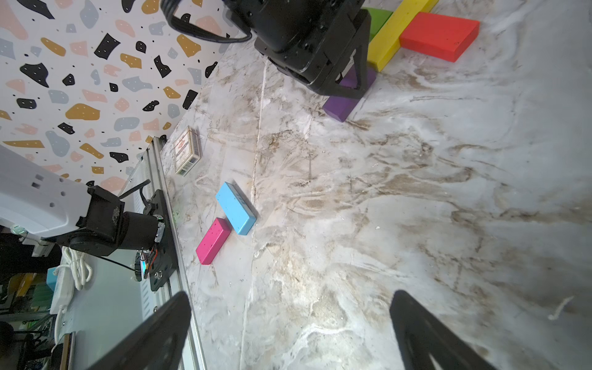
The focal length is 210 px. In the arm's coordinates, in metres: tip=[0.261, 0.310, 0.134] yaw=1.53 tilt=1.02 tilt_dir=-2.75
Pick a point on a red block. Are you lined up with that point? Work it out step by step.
Red block: pixel (436, 35)
Going straight down, the gripper lands at: (367, 294)
Gap right in the picture ≈ 0.102 m
Gap up in the picture ≈ 0.211 m
Picture right, in the arm's axes = (cos(yaw), sin(yaw)) = (cos(1.53), sin(1.53)) = (0.041, 0.999)
Picture up, in the arm's axes = (-sin(yaw), cos(yaw)) = (-0.999, 0.041)
Move = gap right × picture right + gap up × picture up = 0.102 × (0.041, 0.999) + 0.211 × (-0.999, 0.041) = (-0.207, 0.111) m
New position = tip + move = (0.261, 0.310) + (-0.207, 0.111) = (0.054, 0.421) m
Length of the move = √((-0.207)² + 0.111²) = 0.235 m
Lined up (within 0.02 m)? 0.235 ≥ 0.02, so no
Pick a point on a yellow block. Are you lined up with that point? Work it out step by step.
Yellow block: pixel (385, 44)
Going straight down, the gripper lands at: (367, 294)
Gap right in the picture ≈ 0.060 m
Gap up in the picture ≈ 0.234 m
Picture right, in the arm's axes = (cos(yaw), sin(yaw)) = (cos(1.53), sin(1.53)) = (0.041, 0.999)
Picture up, in the arm's axes = (-sin(yaw), cos(yaw)) = (-0.999, 0.041)
Move = gap right × picture right + gap up × picture up = 0.060 × (0.041, 0.999) + 0.234 × (-0.999, 0.041) = (-0.231, 0.070) m
New position = tip + move = (0.261, 0.310) + (-0.231, 0.070) = (0.030, 0.380) m
Length of the move = √((-0.231)² + 0.070²) = 0.241 m
Lined up (within 0.02 m)? 0.241 ≥ 0.02, so no
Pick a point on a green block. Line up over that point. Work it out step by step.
Green block: pixel (379, 14)
Going straight down, the gripper lands at: (367, 294)
Gap right in the picture ≈ 0.061 m
Gap up in the picture ≈ 0.280 m
Picture right, in the arm's axes = (cos(yaw), sin(yaw)) = (cos(1.53), sin(1.53)) = (0.041, 0.999)
Picture up, in the arm's axes = (-sin(yaw), cos(yaw)) = (-0.999, 0.041)
Move = gap right × picture right + gap up × picture up = 0.061 × (0.041, 0.999) + 0.280 × (-0.999, 0.041) = (-0.277, 0.072) m
New position = tip + move = (0.261, 0.310) + (-0.277, 0.072) = (-0.016, 0.382) m
Length of the move = √((-0.277)² + 0.072²) = 0.286 m
Lined up already (within 0.02 m)? 0.286 ≥ 0.02, so no
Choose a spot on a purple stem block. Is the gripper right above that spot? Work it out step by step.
Purple stem block: pixel (338, 107)
Going straight down, the gripper lands at: (367, 294)
Gap right in the picture ≈ -0.001 m
Gap up in the picture ≈ 0.182 m
Picture right, in the arm's axes = (cos(yaw), sin(yaw)) = (cos(1.53), sin(1.53)) = (0.041, 0.999)
Picture up, in the arm's axes = (-sin(yaw), cos(yaw)) = (-0.999, 0.041)
Move = gap right × picture right + gap up × picture up = -0.001 × (0.041, 0.999) + 0.182 × (-0.999, 0.041) = (-0.182, 0.006) m
New position = tip + move = (0.261, 0.310) + (-0.182, 0.006) = (0.079, 0.316) m
Length of the move = √((-0.182)² + 0.006²) = 0.182 m
Lined up (within 0.02 m)? 0.182 ≥ 0.02, so no
